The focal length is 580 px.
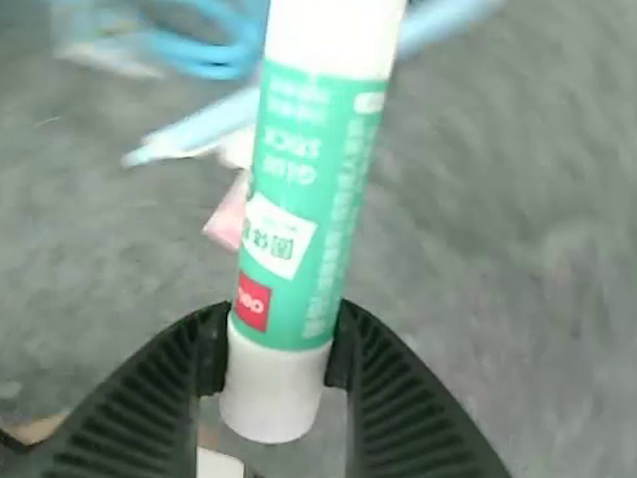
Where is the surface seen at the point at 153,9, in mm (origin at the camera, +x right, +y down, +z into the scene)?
(-61, -85, 214)

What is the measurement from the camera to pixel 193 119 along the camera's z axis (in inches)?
8.83

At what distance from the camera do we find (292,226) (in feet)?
0.339

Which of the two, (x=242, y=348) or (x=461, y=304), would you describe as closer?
(x=242, y=348)

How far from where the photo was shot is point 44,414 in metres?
0.250

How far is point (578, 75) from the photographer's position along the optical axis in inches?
9.10

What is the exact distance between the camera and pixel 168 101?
8.75 inches

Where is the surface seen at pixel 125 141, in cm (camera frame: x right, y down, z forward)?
(-7.5, -3.8, 22.5)

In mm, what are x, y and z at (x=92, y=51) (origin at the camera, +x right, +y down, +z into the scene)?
(-84, -70, 216)

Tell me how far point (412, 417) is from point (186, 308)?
0.536ft

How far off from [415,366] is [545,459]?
0.664 feet

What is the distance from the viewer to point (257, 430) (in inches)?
5.01

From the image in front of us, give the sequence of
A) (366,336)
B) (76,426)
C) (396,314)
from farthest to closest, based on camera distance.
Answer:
(396,314)
(366,336)
(76,426)

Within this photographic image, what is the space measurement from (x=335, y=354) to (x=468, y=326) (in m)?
0.144

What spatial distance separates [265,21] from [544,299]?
16.3 cm

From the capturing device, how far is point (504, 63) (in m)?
0.228

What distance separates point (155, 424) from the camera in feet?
0.302

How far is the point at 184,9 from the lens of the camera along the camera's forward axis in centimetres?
21.4

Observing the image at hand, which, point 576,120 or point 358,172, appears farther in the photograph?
point 576,120

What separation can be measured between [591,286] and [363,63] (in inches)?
7.94

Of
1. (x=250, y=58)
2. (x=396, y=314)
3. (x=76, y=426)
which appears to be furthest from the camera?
(x=396, y=314)

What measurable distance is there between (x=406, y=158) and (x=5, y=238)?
6.40 inches

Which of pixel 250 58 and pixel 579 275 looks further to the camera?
pixel 579 275
